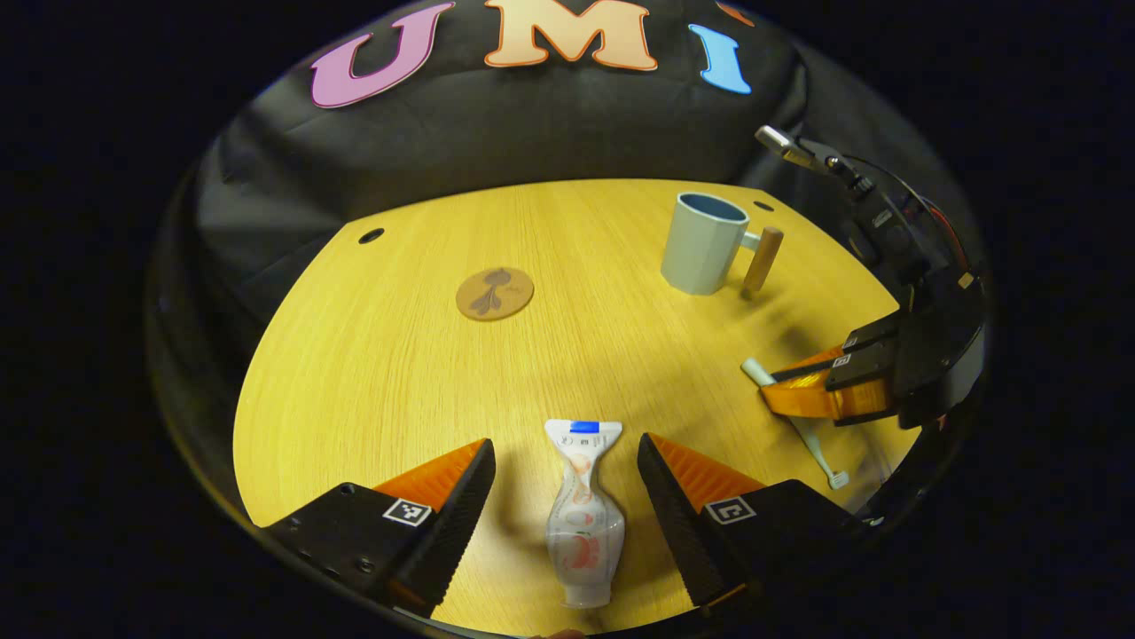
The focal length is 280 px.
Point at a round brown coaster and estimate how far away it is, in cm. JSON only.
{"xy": [494, 294], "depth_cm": 27.2}
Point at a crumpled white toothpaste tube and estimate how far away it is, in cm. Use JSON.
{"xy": [583, 518], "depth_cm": 11.8}
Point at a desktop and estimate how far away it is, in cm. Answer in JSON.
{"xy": [372, 373], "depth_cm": 20.7}
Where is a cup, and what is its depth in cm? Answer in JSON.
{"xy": [700, 243], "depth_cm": 22.6}
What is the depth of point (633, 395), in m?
0.198
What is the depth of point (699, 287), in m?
0.264
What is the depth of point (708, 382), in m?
0.202
